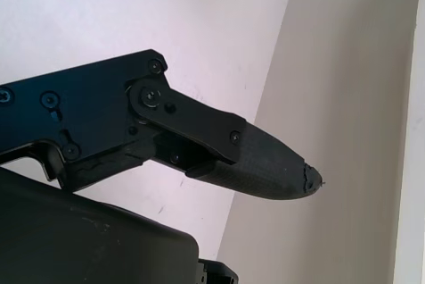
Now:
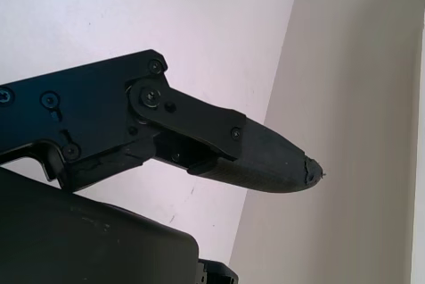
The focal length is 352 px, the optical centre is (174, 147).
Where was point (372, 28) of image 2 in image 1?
[366, 27]
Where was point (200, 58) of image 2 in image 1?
[193, 52]
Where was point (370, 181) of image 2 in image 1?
[358, 179]
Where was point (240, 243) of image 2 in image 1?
[229, 237]
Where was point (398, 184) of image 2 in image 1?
[385, 182]
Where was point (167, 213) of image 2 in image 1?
[157, 204]
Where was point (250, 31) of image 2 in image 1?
[244, 27]
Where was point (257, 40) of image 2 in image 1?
[251, 36]
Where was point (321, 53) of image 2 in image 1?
[314, 51]
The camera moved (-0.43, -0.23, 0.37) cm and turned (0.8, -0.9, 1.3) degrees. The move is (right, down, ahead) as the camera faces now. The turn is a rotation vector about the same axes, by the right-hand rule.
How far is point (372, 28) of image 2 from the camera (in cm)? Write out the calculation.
Same point in image 1: (366, 27)
Lens distortion: small
Without the rotation = (366, 27) rotated by (-0.8, 0.9, -1.3) degrees = (370, 27)
Parallax in x = 370 - 372 = -2 px, too small to triangulate
Depth: about 66.8 cm
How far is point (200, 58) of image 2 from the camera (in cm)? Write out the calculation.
Same point in image 1: (193, 52)
Lens distortion: small
Without the rotation = (193, 52) rotated by (-0.8, 0.9, -1.3) degrees = (196, 57)
Parallax in x = 196 - 200 = -4 px, too small to triangulate
Depth: about 42.5 cm
